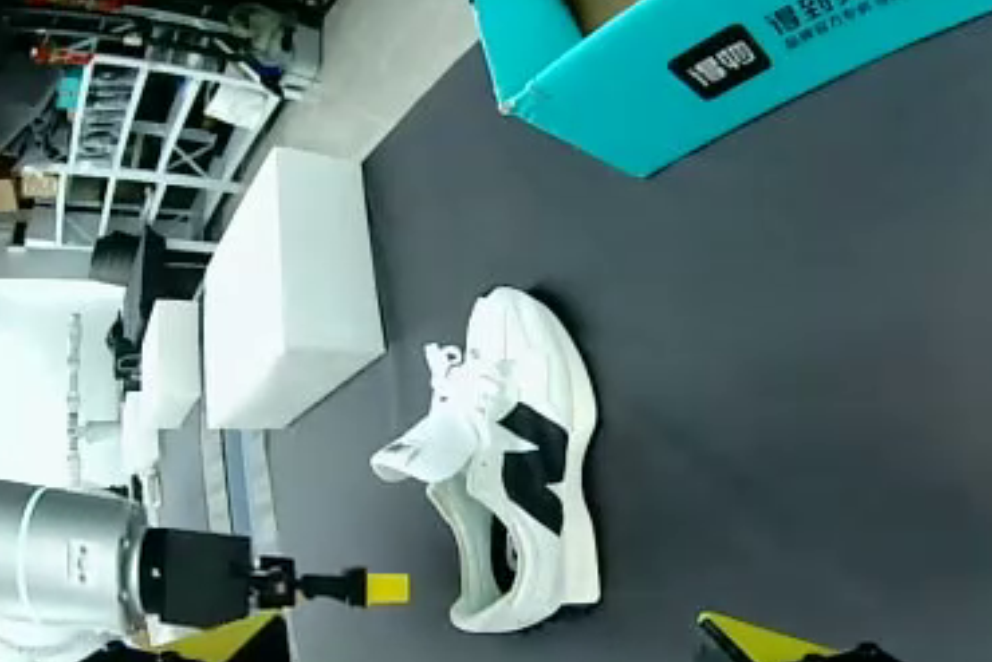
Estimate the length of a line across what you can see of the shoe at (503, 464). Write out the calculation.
True size ≈ 24.6 cm
Edges: (443, 347), (576, 604)
Size in pixels = √((576 − 443)² + (604 − 347)²) = 289 px
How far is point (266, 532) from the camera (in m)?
1.062
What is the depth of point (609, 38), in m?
0.262
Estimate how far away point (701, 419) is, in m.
0.392
